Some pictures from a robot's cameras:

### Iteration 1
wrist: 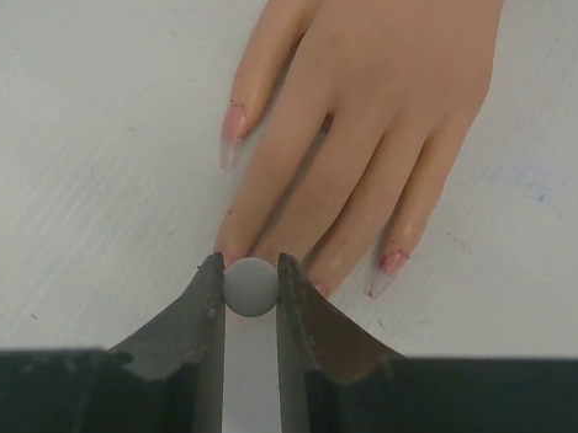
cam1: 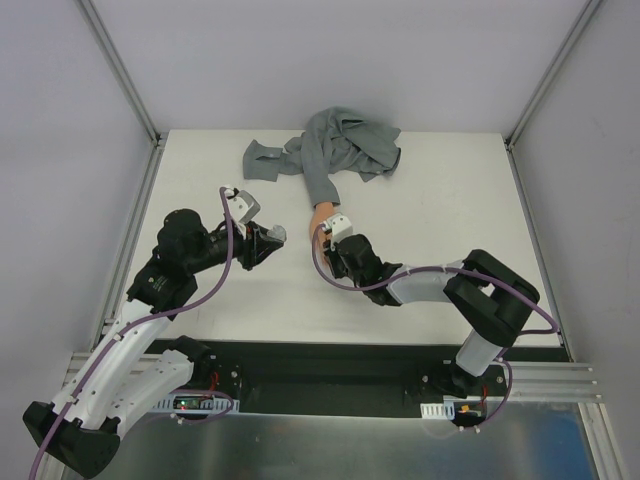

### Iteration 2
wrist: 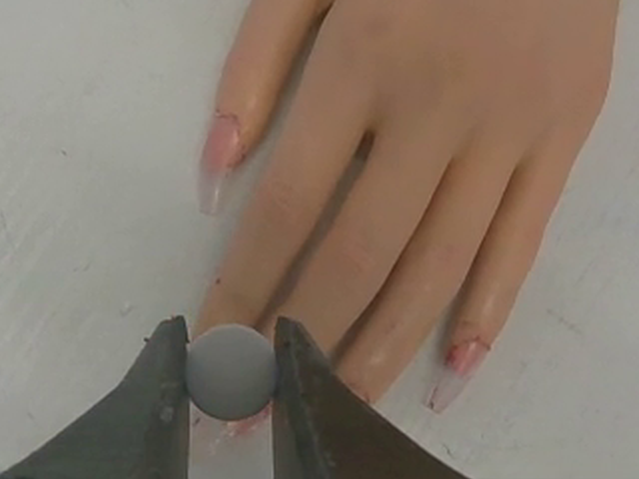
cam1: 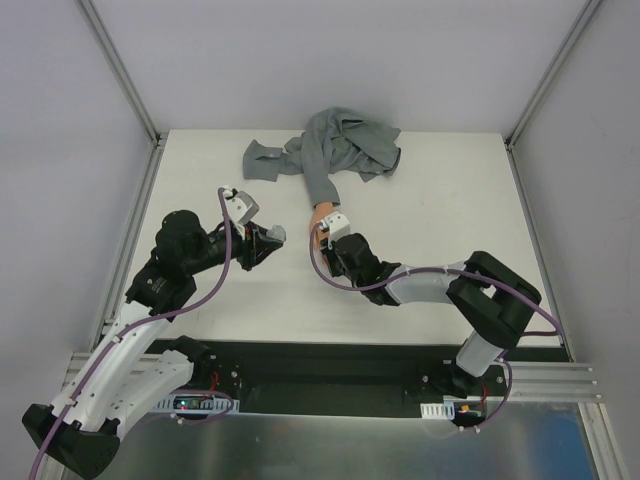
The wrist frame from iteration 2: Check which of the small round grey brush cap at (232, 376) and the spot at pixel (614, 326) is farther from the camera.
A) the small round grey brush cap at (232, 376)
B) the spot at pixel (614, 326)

B

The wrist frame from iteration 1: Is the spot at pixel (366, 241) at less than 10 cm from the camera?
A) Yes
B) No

B

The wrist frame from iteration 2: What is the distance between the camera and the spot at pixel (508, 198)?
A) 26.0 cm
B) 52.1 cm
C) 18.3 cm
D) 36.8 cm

C

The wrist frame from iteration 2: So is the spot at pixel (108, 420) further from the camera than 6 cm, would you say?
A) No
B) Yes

B

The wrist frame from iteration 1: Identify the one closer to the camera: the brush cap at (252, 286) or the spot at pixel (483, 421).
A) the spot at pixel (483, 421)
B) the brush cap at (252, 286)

A

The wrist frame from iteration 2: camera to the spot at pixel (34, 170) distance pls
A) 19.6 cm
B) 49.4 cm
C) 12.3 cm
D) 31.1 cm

A

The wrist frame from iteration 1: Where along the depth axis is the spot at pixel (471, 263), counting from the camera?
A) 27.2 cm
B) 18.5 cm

B

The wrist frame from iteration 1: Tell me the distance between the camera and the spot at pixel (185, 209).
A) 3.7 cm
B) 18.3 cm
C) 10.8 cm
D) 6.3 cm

B

